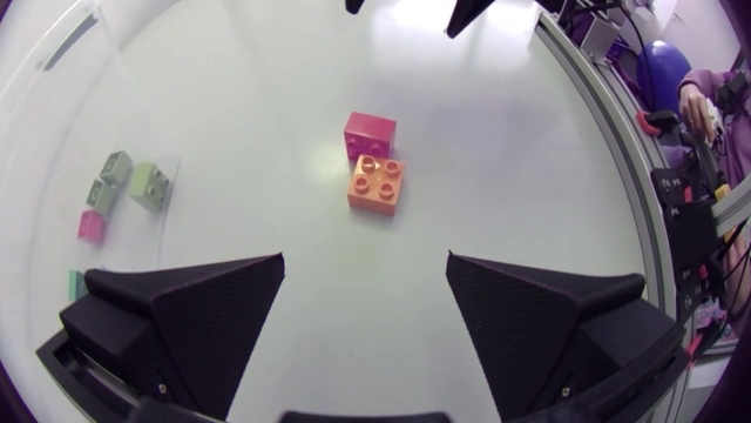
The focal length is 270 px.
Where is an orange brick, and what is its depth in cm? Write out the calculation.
Location: (373, 188)
Opposite edges: (369, 209), (381, 159)
Apparent size = sqrt((381 - 369)**2 + (209 - 159)**2) = 51 px
Real size ~ 3.4 cm
Distance from the camera = focal length * real size / apparent size = 270 * 3.4 / 51 = 18.0 cm
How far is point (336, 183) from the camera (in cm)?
19.0
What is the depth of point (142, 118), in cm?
24.0
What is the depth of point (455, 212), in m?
0.178
